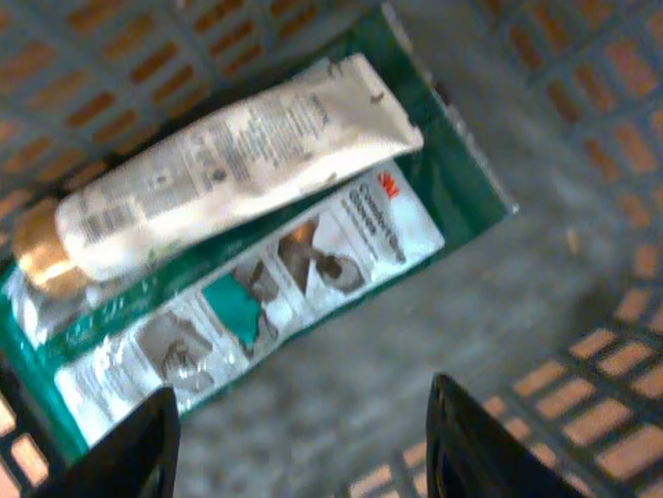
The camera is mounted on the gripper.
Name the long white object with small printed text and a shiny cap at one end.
a squeeze tube

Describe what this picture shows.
A white tube with a gold-coloured cap and a green package with a printed 3M Comfort Grip Gloves label lie in a dark plastic crate with a grid of holes in its sides, with two dark gripper fingers at the bottom edge.

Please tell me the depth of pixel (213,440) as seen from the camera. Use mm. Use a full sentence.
Pixel (213,440) sits 276mm from the camera.

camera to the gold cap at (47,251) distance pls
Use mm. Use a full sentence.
The distance from the camera to the gold cap at (47,251) comes out to 214mm.

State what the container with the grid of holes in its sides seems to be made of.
It seems to be made of dark grey plastic.

